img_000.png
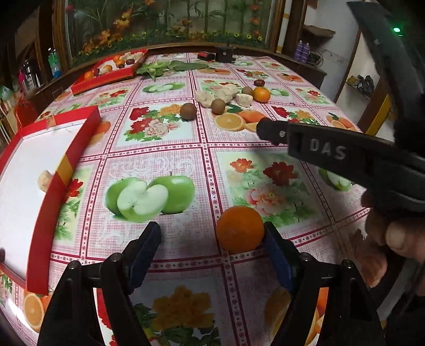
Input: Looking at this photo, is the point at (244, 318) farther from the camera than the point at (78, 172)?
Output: no
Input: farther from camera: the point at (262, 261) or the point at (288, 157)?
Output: the point at (288, 157)
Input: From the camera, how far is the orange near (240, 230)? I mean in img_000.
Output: 10.4 cm
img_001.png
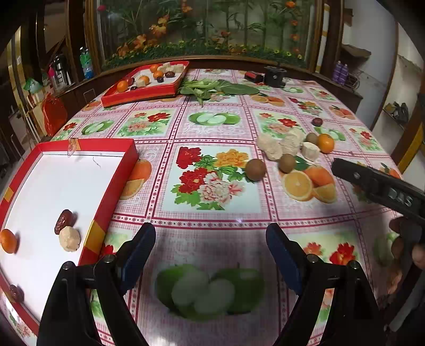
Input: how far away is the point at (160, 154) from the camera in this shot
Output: 20.8 cm
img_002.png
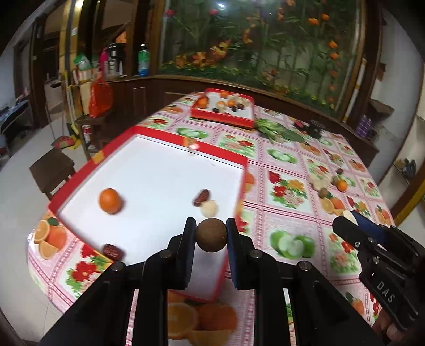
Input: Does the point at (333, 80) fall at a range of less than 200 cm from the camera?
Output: yes
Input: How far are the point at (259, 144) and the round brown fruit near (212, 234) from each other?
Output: 36.5 cm
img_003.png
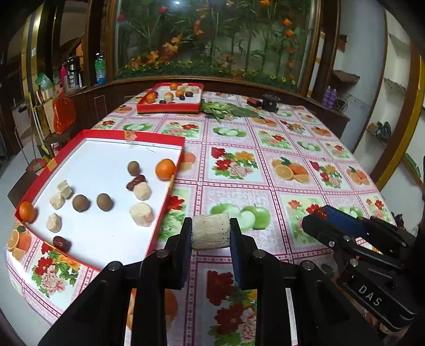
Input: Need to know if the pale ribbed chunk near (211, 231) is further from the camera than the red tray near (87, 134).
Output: no
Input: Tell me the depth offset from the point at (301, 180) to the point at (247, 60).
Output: 83.1 cm
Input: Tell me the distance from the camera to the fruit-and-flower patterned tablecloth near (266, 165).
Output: 31.5 cm
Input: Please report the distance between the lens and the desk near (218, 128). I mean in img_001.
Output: 24.4 cm
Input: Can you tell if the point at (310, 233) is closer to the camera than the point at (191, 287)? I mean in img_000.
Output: no
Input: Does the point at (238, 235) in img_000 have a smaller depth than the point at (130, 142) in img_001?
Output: yes
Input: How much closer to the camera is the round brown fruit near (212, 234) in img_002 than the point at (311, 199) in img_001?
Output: 5.5 cm
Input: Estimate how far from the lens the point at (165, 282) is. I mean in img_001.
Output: 11.0 cm
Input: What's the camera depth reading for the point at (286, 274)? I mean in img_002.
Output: 6.7 cm
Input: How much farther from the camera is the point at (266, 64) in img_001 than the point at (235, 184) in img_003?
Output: 68.4 cm
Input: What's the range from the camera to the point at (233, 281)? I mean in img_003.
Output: 15.4 cm
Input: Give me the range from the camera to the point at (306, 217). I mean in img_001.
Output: 14.9 cm
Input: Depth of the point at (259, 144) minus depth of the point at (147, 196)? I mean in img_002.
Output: 18.5 cm
